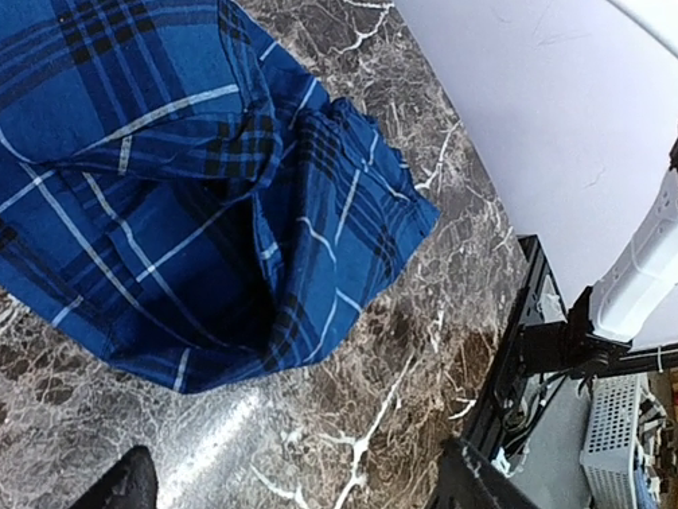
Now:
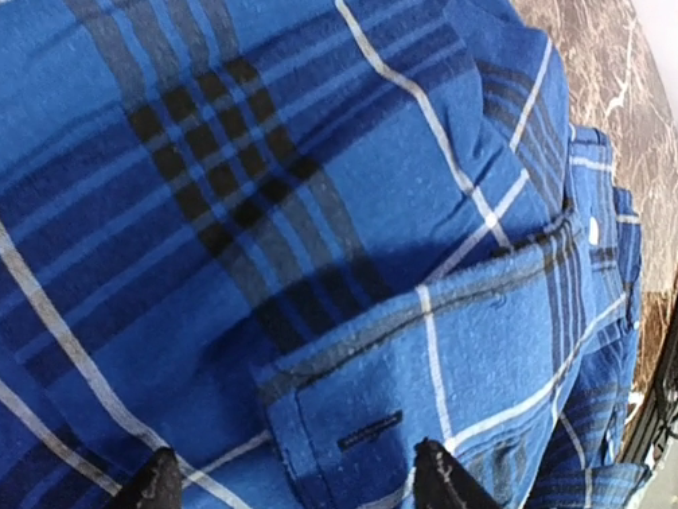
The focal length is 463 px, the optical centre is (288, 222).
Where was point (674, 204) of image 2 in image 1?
[496, 259]
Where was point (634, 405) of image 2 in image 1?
[464, 404]
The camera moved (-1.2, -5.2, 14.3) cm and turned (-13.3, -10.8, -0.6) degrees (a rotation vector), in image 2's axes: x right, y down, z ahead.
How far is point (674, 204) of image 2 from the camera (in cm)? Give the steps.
In image 1: (496, 259)
Lens distortion: too large to triangulate
Depth by eye ~ 33.3 cm
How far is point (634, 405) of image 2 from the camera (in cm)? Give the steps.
In image 1: (464, 404)
Lens distortion: too large to triangulate
Depth by eye ~ 26.7 cm
